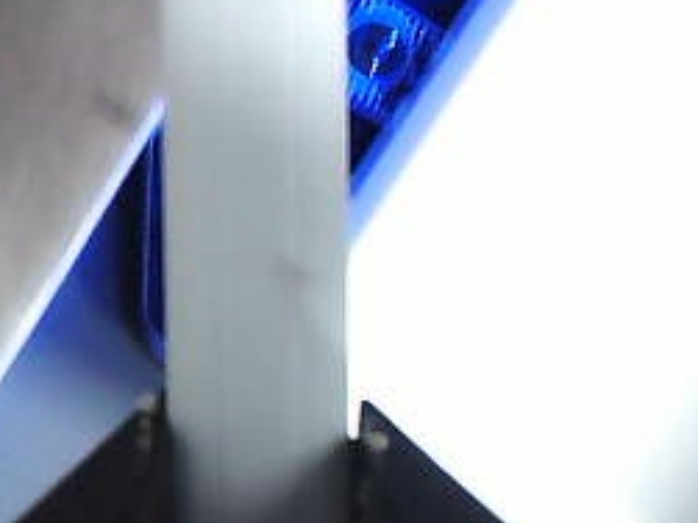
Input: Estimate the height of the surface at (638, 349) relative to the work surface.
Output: It's 0.000 meters up.
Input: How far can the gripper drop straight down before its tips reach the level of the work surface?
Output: I'd estimate 0.125 meters.
